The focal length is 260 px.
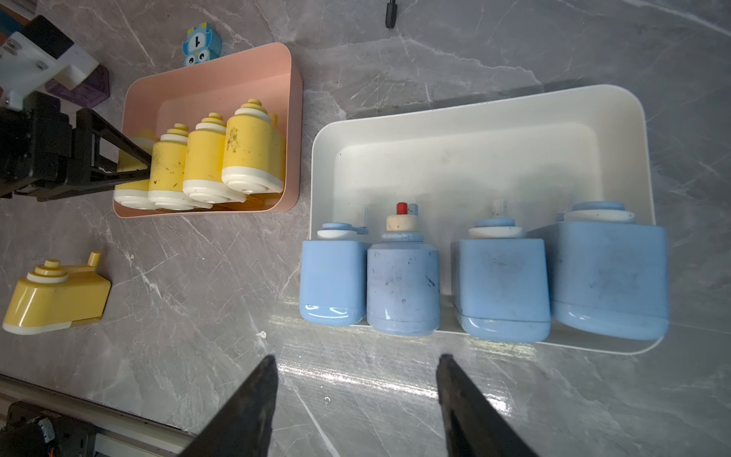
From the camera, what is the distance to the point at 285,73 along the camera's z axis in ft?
1.10

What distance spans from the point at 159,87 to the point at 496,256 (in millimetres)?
479

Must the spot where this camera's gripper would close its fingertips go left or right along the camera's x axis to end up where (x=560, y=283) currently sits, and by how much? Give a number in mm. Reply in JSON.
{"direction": "right", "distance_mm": 128}

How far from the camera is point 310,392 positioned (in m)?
0.28

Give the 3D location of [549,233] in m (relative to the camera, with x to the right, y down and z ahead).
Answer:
(0.133, 0.007, 0.178)

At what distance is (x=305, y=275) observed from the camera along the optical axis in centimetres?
21.0

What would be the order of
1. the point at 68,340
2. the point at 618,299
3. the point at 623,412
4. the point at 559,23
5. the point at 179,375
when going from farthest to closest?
the point at 68,340 → the point at 179,375 → the point at 559,23 → the point at 623,412 → the point at 618,299

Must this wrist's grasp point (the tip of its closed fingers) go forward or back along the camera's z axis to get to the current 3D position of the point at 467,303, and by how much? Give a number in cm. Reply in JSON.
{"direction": "forward", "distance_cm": 7.9}

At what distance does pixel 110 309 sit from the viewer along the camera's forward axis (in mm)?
385

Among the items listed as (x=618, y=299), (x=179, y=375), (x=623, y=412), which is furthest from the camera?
(x=179, y=375)

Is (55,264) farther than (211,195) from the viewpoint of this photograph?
Yes

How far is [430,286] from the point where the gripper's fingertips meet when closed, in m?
0.10

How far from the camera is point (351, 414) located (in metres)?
0.27

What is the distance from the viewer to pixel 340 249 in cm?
20.4

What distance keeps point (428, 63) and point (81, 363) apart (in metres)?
0.63

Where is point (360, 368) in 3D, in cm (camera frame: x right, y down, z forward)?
(0.3, 14.2, 26.9)

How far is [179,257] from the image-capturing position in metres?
0.36

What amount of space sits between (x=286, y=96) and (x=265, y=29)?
0.11m

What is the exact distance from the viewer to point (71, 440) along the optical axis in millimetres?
368

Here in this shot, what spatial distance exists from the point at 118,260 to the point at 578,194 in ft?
1.94

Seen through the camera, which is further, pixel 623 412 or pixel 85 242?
pixel 85 242

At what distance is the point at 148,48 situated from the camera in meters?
0.43

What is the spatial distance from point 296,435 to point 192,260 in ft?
0.79

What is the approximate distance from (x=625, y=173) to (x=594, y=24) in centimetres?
14.5

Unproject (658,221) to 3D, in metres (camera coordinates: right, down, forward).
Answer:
(0.249, -0.001, 0.212)

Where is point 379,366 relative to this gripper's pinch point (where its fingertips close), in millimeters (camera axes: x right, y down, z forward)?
(22, 87, 168)

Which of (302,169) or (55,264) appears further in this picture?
(55,264)
